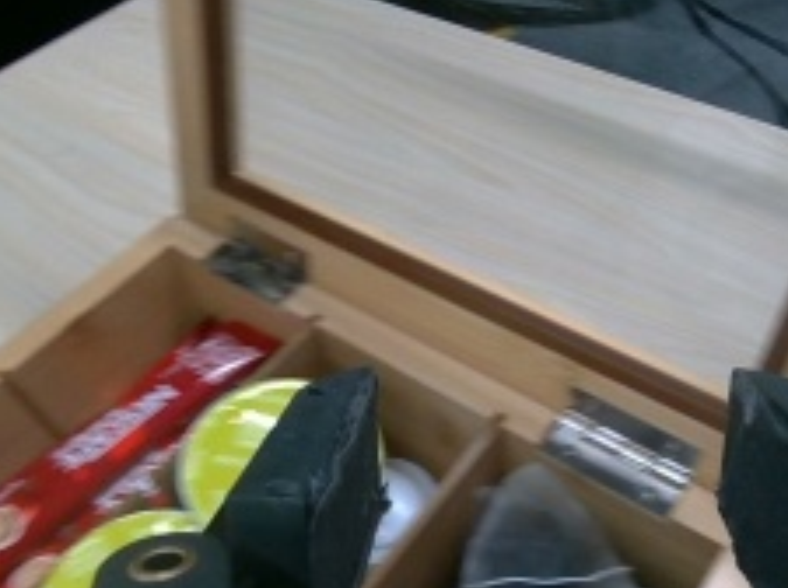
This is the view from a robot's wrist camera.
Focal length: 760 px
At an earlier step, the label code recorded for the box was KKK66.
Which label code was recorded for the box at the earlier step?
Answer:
KKK66
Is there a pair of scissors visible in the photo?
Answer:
No, there is not.
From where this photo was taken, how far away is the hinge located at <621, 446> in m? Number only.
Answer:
0.204
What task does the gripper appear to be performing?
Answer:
Picking or placing items in a compartmented box
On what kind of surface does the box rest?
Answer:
A light wood-grain tabletop
